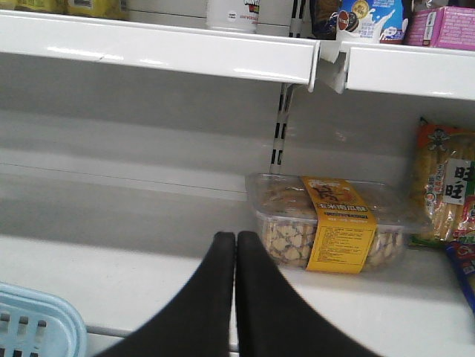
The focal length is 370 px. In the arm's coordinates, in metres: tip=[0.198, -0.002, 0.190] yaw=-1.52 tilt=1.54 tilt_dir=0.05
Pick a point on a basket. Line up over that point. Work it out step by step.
Basket: at (28, 330)
Going straight down, the gripper lands: below the image
Gap right in the image ≈ -0.165 m
Gap up in the image ≈ 0.152 m
Image right, in the arm's axes = (cos(yaw), sin(yaw)) = (cos(-1.52), sin(-1.52)) = (0.051, -0.999)
Image up, in the arm's axes = (-sin(yaw), cos(yaw)) = (0.999, 0.051)
Move = gap right × image right + gap up × image up = -0.165 × (0.051, -0.999) + 0.152 × (0.999, 0.051) = (0.143, 0.173) m
Goal = tip + move = (0.198, -0.002) + (0.143, 0.173) = (0.341, 0.171) m
Distance to move = √(0.143² + 0.173²) = 0.224 m
Lined up already (within 0.02 m)? 0.224 ≥ 0.02, so no
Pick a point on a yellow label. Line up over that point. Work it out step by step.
Yellow label: at (346, 222)
Going straight down, the gripper lands: below the image
Gap right in the image ≈ 0.157 m
Gap up in the image ≈ 0.290 m
Image right, in the arm's axes = (cos(yaw), sin(yaw)) = (cos(-1.52), sin(-1.52)) = (0.051, -0.999)
Image up, in the arm's axes = (-sin(yaw), cos(yaw)) = (0.999, 0.051)
Move = gap right × image right + gap up × image up = 0.157 × (0.051, -0.999) + 0.290 × (0.999, 0.051) = (0.298, -0.142) m
Goal = tip + move = (0.198, -0.002) + (0.298, -0.142) = (0.496, -0.144) m
Distance to move = √(0.298² + (-0.142)²) = 0.330 m
Lined up already (within 0.02 m)? 0.330 ≥ 0.02, so no
